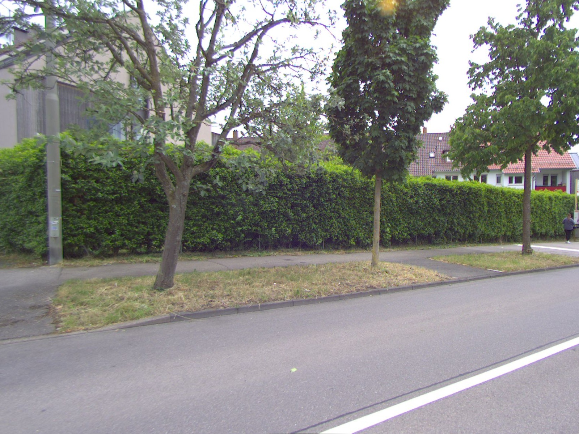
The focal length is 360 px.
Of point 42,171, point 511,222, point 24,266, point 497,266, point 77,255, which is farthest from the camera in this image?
point 511,222

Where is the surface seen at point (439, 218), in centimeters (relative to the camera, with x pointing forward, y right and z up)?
(1587, 682, -8)

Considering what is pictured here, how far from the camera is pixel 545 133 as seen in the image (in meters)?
12.5

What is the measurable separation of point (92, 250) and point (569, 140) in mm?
16299

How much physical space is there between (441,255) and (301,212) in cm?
488

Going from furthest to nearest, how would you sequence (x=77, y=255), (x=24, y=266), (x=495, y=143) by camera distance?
(x=495, y=143) → (x=77, y=255) → (x=24, y=266)

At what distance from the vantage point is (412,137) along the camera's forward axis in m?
8.47

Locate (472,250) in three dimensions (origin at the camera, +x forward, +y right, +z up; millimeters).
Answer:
(12994, 6868, -1207)

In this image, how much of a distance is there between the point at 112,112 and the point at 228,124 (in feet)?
5.91

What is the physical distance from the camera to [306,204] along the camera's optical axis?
12.3m

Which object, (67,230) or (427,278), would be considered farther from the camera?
(67,230)

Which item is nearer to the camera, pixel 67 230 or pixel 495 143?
pixel 67 230

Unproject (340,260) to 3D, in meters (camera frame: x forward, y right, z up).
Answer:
(9.68, 1.41, -1.15)

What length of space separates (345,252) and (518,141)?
25.5ft

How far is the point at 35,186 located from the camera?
860 cm

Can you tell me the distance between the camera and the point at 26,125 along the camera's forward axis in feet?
50.2

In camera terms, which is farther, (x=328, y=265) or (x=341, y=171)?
(x=341, y=171)

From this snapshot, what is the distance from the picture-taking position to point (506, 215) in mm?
18760

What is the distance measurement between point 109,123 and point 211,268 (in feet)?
12.2

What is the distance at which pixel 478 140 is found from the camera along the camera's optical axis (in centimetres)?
1262

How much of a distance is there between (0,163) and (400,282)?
10.2 metres

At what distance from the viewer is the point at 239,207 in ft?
36.0

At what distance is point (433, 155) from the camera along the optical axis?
133 feet
